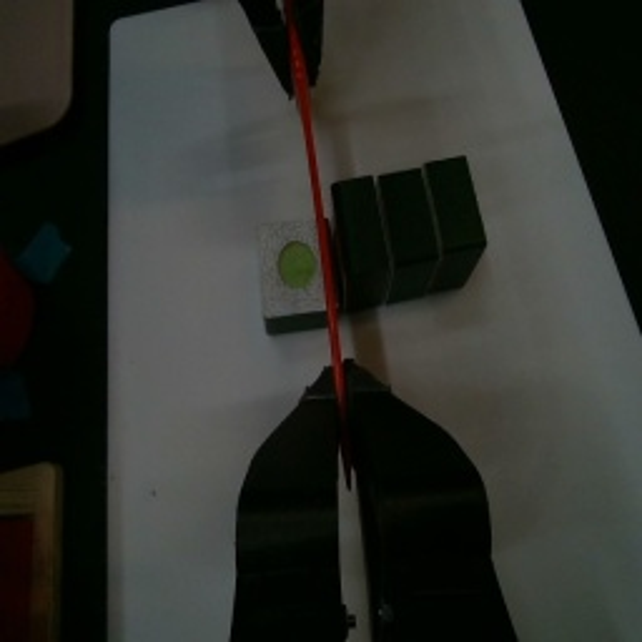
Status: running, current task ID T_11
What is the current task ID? The current task ID is T_11.
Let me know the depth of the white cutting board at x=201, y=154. About 24.0 cm
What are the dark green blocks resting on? The dark green blocks are on a white board.
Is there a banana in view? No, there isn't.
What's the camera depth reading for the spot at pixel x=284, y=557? About 7.2 cm
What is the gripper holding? It is holding a long, thin red object seen edge-on.
